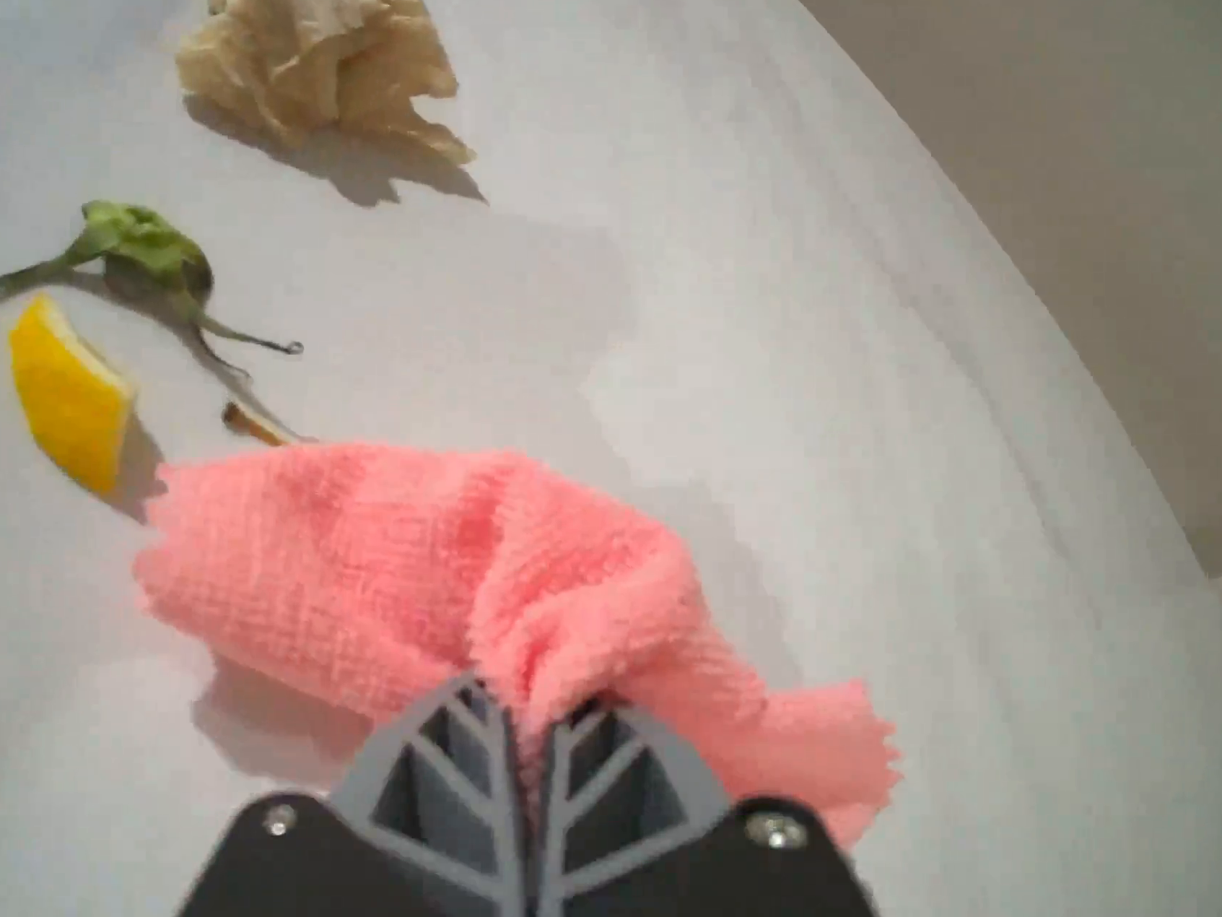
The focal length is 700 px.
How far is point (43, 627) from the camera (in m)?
0.097
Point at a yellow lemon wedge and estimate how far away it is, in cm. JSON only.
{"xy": [78, 404], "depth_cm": 10.7}
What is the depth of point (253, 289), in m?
0.142
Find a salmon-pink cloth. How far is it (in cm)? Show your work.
Location: (360, 573)
Endpoints: (154, 498), (874, 715)
Size in pixels = √((874 - 154)² + (715 - 498)²) = 752 px
Real size ≈ 12.9 cm
Distance = focal length · real size / size in pixels = 700 · 12.9 / 752 = 12.0 cm
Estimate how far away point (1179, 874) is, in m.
0.314
